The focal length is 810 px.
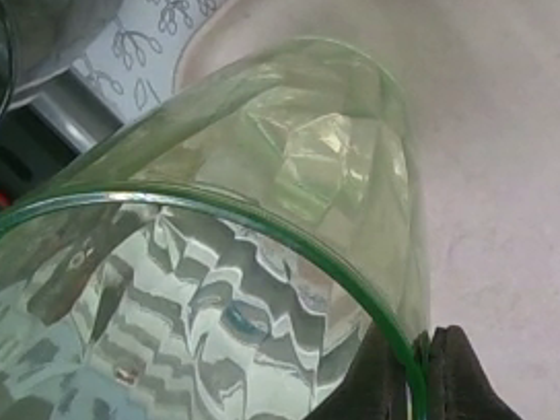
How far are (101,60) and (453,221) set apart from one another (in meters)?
0.138

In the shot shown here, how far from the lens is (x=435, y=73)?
0.264m

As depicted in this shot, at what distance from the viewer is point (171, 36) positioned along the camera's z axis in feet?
0.963

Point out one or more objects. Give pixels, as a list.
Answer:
- green glass (163, 342)

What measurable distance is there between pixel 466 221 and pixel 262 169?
154mm

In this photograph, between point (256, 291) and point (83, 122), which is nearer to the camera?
point (256, 291)

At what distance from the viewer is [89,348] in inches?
6.72

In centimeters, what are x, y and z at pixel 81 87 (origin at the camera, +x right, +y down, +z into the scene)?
(-7.0, -4.4, 31.4)

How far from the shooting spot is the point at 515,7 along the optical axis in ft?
0.810

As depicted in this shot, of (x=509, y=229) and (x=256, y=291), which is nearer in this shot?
(x=256, y=291)

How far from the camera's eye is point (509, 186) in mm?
270

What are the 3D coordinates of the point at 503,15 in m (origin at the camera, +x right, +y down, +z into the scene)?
(0.070, -0.062, 0.249)

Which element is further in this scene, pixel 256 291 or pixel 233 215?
pixel 256 291

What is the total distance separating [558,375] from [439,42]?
133 millimetres

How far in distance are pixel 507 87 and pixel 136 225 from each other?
0.448 feet

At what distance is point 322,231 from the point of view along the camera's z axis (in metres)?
0.126

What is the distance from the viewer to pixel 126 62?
0.303 meters

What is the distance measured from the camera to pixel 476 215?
0.278m
